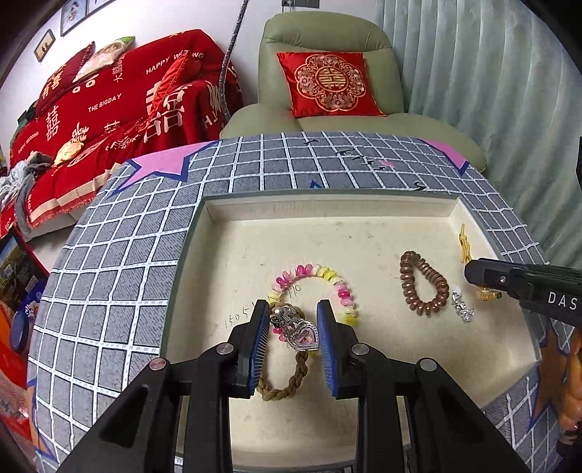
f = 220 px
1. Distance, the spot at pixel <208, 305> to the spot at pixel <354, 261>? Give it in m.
0.127 m
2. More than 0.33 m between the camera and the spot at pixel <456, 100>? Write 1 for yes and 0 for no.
1
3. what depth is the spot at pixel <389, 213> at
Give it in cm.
Roughly 22.6 cm from the viewpoint.
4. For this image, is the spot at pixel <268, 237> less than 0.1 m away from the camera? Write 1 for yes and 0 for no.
0
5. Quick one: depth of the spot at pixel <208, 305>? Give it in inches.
Approximately 6.4 in.
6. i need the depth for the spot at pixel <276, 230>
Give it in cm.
21.4 cm.
